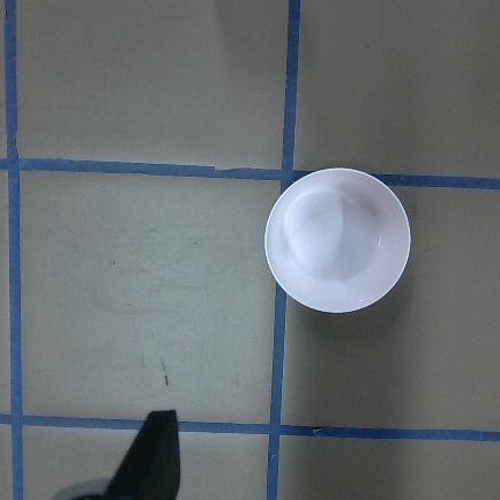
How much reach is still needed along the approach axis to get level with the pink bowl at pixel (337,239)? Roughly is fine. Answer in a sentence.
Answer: Along the tool axis, the pink bowl at pixel (337,239) sits beyond the tool tip by 32 centimeters.
